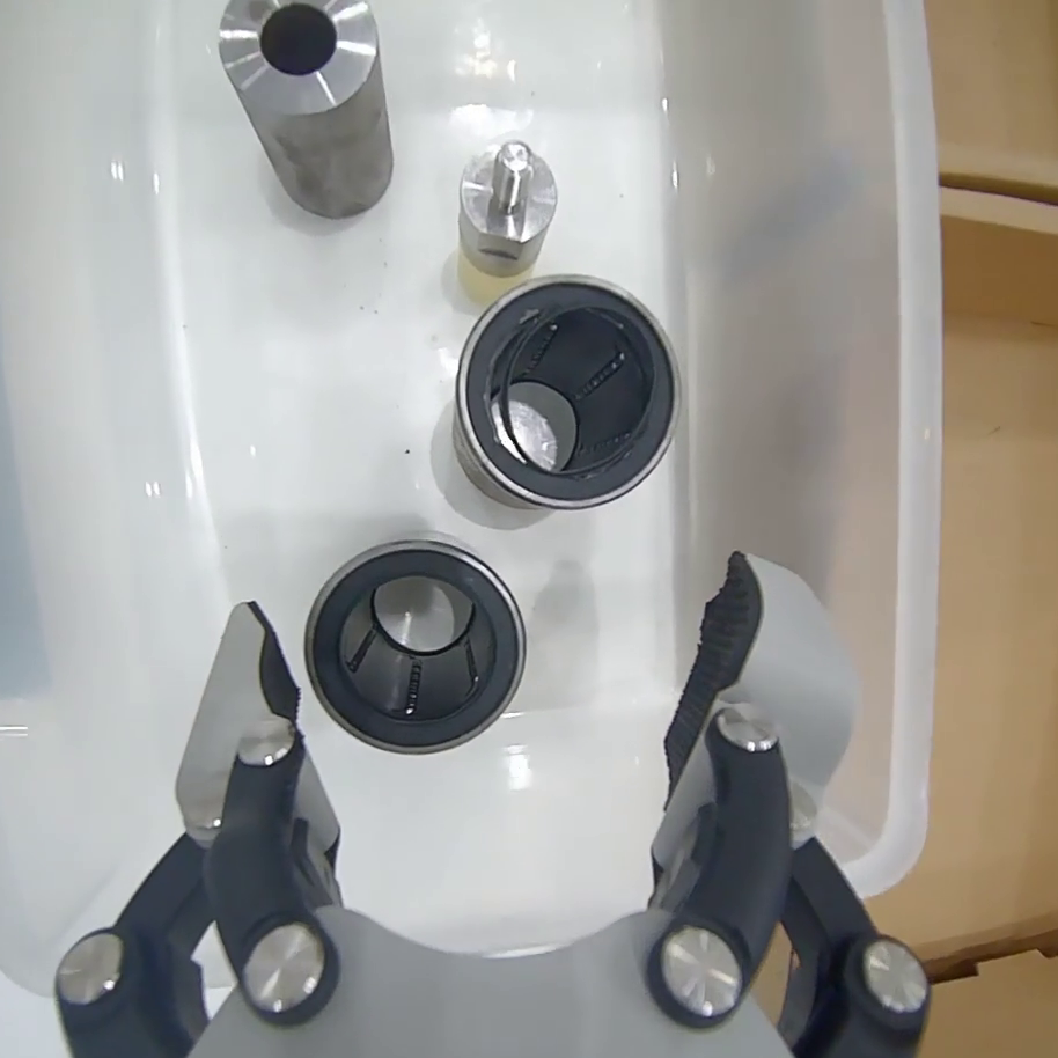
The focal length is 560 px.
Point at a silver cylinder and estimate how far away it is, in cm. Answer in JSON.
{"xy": [302, 65], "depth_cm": 13.0}
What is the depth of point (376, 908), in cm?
21.3
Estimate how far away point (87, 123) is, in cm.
15.9
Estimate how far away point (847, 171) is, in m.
0.111
